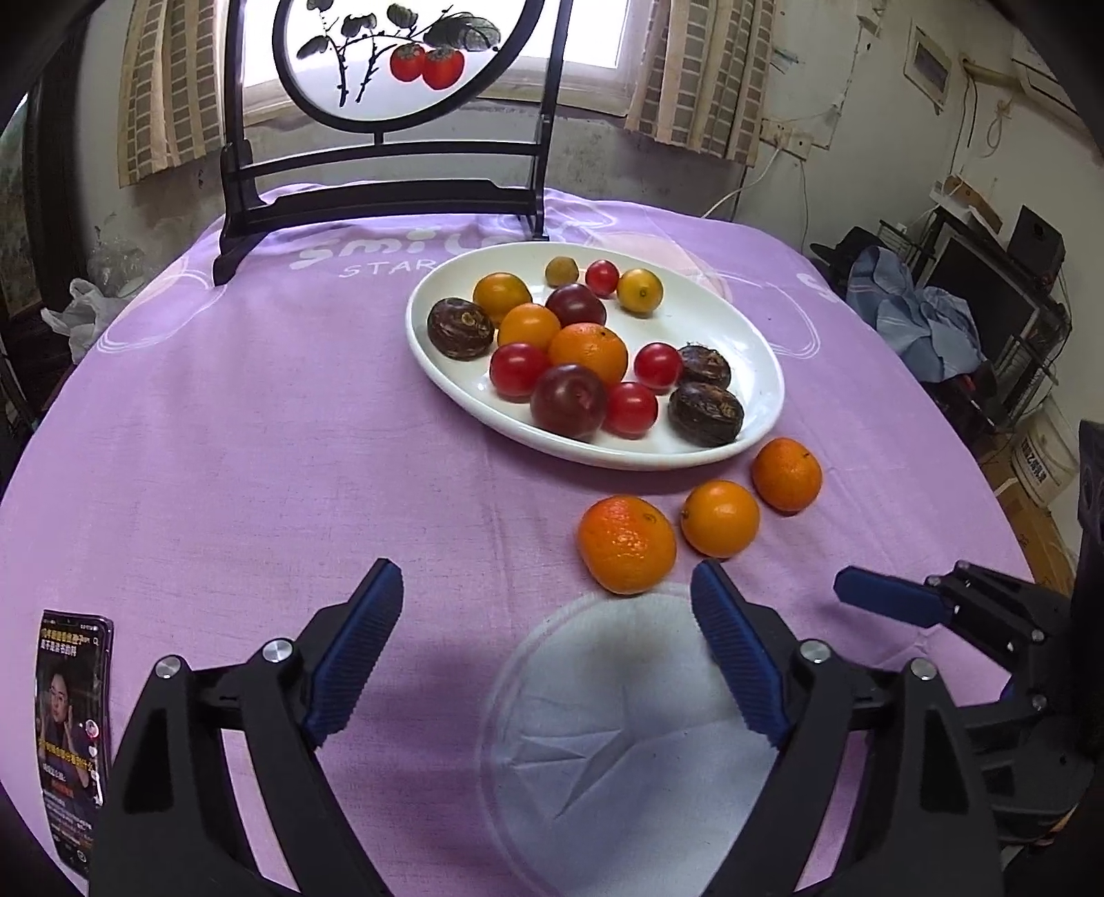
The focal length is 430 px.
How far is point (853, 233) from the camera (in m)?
0.858
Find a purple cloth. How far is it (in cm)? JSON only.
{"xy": [250, 440], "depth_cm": 20.0}
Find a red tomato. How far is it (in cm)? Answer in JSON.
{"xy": [634, 409], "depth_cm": 21.7}
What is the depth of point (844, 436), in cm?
27.4
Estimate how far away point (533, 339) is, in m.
0.238
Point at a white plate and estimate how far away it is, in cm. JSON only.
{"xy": [691, 312], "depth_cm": 33.3}
